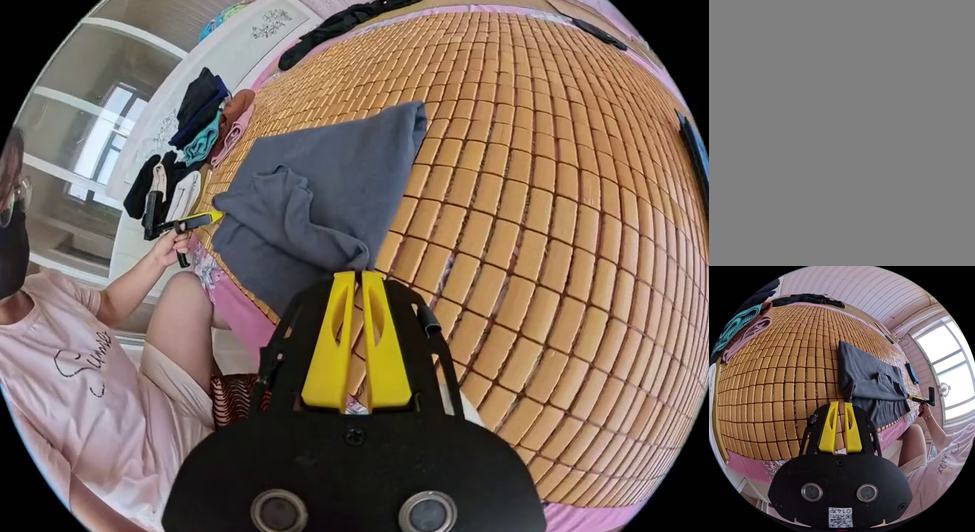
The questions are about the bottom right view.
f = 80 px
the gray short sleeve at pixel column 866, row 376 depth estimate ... 252 millimeters.
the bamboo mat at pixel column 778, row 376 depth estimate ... 131 millimeters.
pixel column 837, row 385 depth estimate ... 195 millimeters.
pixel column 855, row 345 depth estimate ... 290 millimeters.
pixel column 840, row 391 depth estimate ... 195 millimeters.
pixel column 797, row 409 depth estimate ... 141 millimeters.
